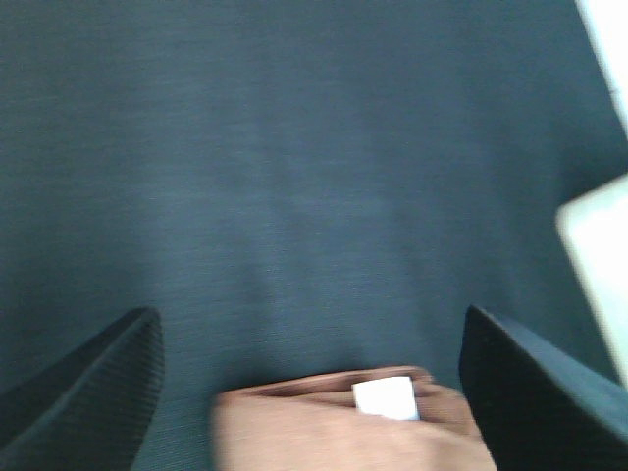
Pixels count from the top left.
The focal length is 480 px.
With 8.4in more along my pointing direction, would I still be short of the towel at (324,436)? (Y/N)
N
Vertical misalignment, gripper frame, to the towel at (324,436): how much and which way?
6in down
